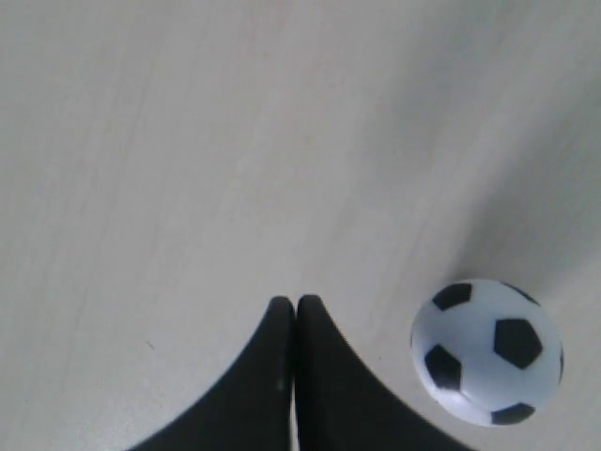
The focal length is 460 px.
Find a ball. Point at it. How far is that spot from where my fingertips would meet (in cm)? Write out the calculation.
Where the fingertips would meet: at (297, 329), depth ≈ 12.0 cm
Ball: at (486, 349), depth ≈ 10.3 cm
Forward = object depth − fingertip depth = 10.3 − 12.0 = -1.7 cm
Right of the fingertips ≈ 4.2 cm
Down from the fingertips ≈ 0.0 cm
Distance = √(forward² + right² + down²) = √((-1.7)² + 4.2² + 0.0²) = 4.5 cm
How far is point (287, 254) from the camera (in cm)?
14.2
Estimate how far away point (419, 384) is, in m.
0.146
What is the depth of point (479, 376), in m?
0.103
